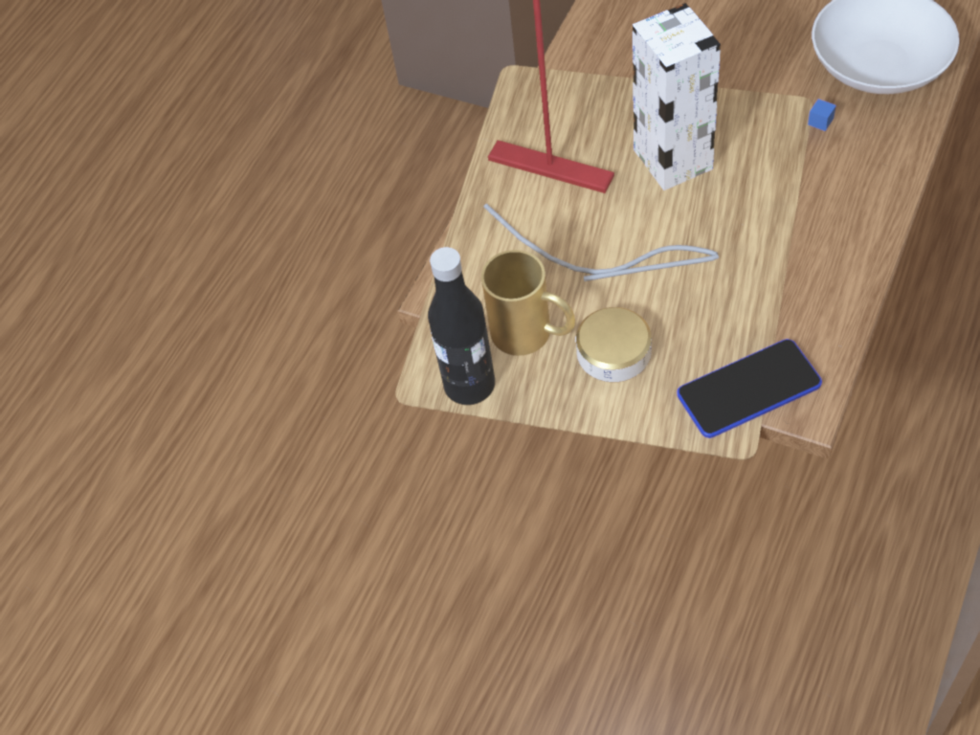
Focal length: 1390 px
sensor-to-spot at (723, 432) distance (m)	1.51
measured depth of the bowl @ (885, 43) (m)	1.81
lens-to-bottle @ (459, 333) distance (m)	1.45
the spot at (593, 173) depth value (m)	1.72
depth to the box @ (675, 95) (m)	1.58
the spot at (909, 152) z distance from camera (m)	1.71
the spot at (619, 363) depth (from camera) (m)	1.54
